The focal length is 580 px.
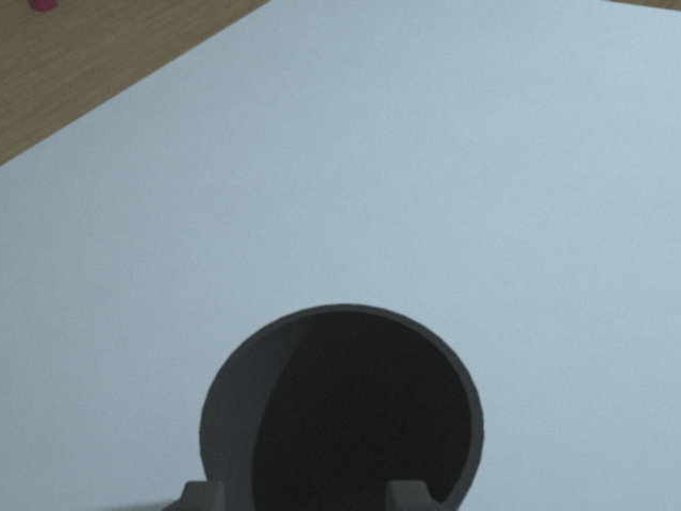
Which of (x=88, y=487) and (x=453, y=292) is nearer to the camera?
(x=88, y=487)

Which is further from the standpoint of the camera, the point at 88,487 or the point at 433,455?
the point at 88,487

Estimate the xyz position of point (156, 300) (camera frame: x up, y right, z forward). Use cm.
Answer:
(-2.5, -10.2, 31.6)

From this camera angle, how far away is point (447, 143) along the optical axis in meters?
0.399

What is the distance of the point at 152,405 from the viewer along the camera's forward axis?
0.270 metres

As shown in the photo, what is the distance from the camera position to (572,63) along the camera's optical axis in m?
0.459

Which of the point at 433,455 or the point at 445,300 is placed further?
the point at 445,300

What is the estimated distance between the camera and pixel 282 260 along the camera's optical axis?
0.331 m

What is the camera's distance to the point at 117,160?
41.7 centimetres

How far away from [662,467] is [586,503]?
0.114ft

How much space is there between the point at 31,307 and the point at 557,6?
49.3cm

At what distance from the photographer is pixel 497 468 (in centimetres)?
23.8

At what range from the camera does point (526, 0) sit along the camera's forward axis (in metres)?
0.546

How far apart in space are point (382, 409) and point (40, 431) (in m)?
0.168

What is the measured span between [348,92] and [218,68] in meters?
0.128

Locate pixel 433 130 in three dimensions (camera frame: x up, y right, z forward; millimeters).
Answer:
(87, 65, 411)

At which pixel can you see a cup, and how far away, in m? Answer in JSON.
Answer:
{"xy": [341, 413], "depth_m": 0.209}

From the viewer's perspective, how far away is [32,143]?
66.73 inches
